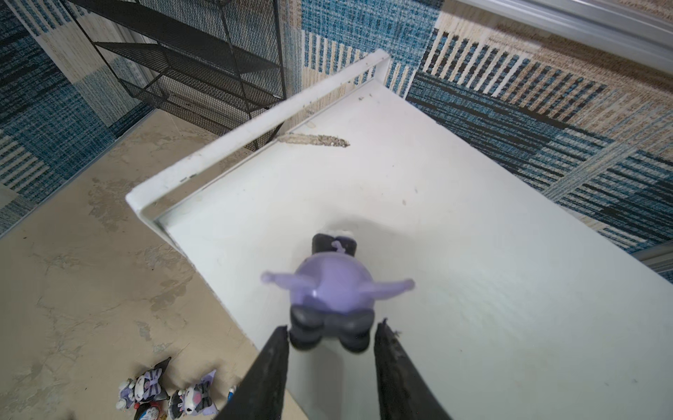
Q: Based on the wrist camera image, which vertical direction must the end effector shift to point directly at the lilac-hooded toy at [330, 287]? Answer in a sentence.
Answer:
Pointing the TCP at the lilac-hooded toy at [330, 287] means moving it in the image up.
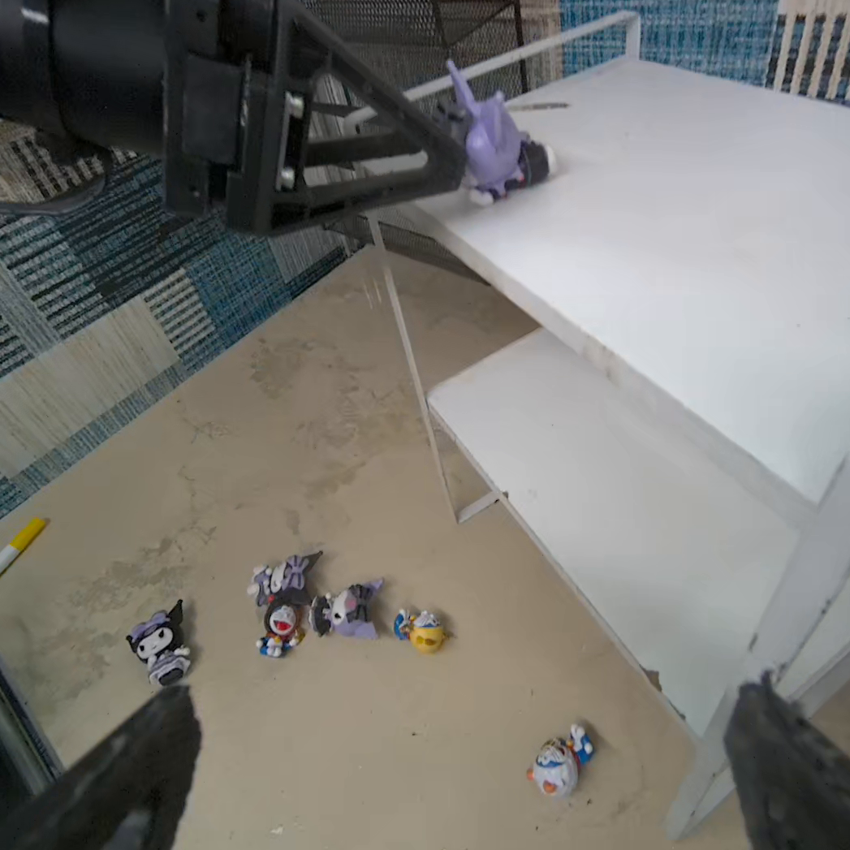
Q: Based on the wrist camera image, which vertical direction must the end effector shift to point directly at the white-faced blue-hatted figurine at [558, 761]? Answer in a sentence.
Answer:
Pointing the TCP at the white-faced blue-hatted figurine at [558, 761] means moving it in the image down.
